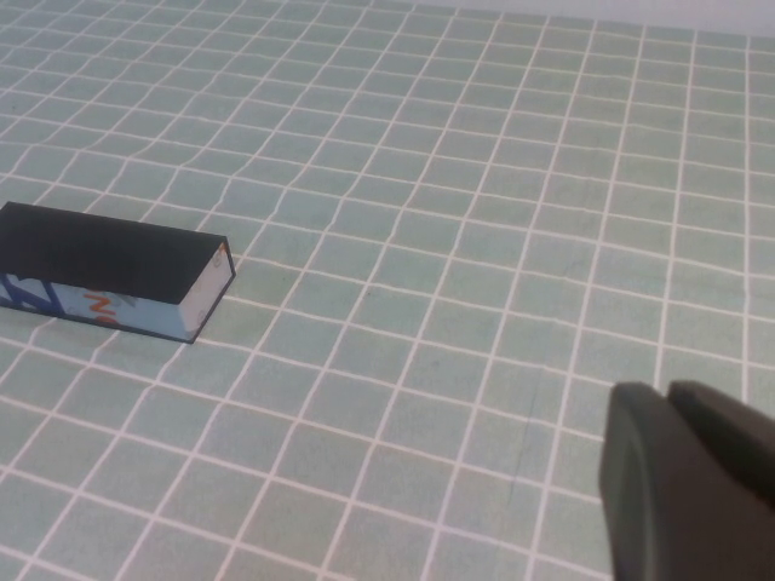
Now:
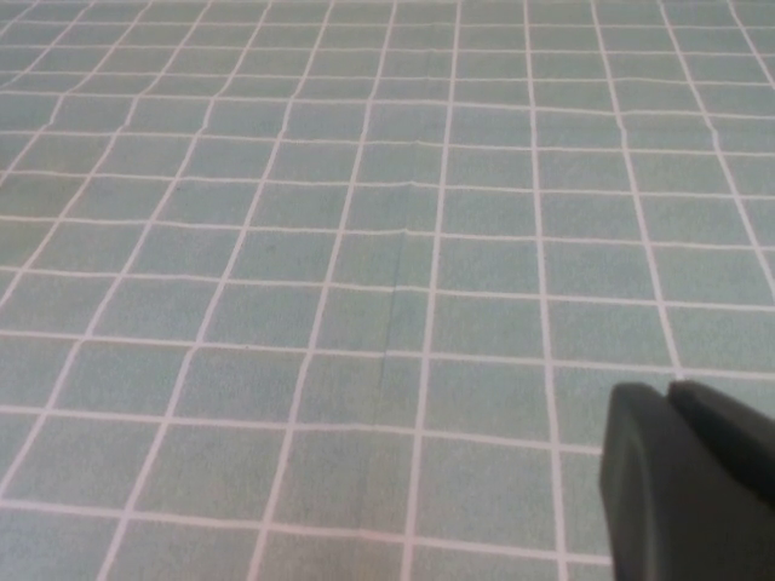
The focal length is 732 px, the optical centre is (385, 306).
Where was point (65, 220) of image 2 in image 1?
[285, 310]
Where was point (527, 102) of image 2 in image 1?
[667, 250]
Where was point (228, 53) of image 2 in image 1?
[416, 159]
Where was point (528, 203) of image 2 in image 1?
[651, 356]
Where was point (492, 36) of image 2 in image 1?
[647, 170]
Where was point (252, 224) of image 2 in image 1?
[423, 337]
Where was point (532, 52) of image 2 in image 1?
[681, 194]
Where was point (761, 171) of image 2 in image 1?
out of view
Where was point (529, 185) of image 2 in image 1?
[655, 338]
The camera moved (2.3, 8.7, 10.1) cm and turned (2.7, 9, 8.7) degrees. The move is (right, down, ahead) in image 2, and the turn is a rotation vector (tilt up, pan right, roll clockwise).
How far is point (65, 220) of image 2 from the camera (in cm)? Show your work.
In image 1: (285, 310)
Lens distortion: small
Corrected for the turn = (285, 310) rotated by (-2.7, -9, -8.7) degrees = (169, 370)
Shift in y = 370 − 220 = 150 px
Pixels from centre = 370 − 306 = 64 px
Depth = (focal length × move down − pixels from centre × move ahead) ÷ shift = (732 × 8.7 − 64 × 10.1) ÷ 150 = (6368.4 − 646.4) ÷ 150 = 5722 ÷ 150 = 38.1 cm
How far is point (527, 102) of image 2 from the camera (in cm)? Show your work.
In image 1: (667, 250)
Lens distortion: small
Corrected for the turn = (667, 250) rotated by (-2.7, -9, -8.7) degrees = (533, 255)
Shift in y = 255 − 102 = 153 px
Pixels from centre = 255 − 306 = -51 px
Depth = (focal length × move down − pixels from centre × move ahead) ÷ shift = (732 × 8.7 − (-51) × 10.1) ÷ 153 = (6368.4 − (-515.1)) ÷ 153 = 6883.5 ÷ 153 = 45.0 cm
